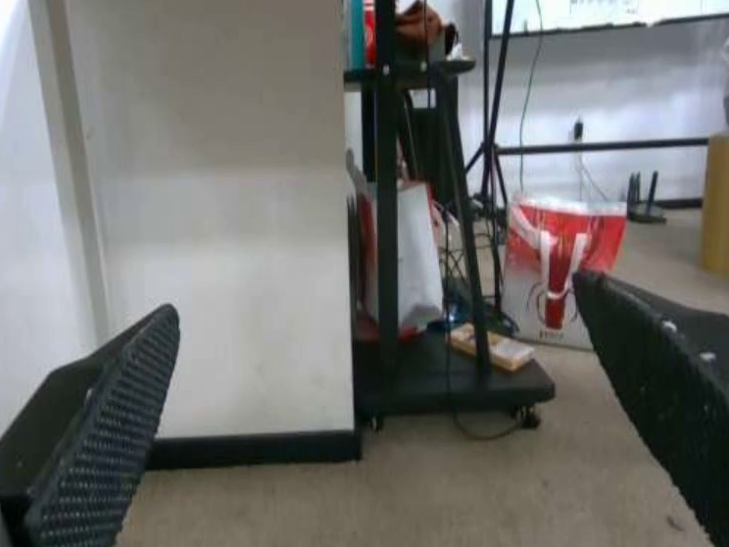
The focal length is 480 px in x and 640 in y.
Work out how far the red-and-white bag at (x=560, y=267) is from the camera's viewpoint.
129.5 centimeters
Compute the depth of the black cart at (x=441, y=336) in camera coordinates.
121.5 centimeters
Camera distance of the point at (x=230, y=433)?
90.8 centimeters
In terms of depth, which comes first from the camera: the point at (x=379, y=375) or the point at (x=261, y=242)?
The point at (x=261, y=242)
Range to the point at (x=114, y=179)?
79.8 centimeters
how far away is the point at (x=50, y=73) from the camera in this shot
65.7 centimeters
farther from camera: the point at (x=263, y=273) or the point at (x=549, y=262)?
The point at (x=549, y=262)
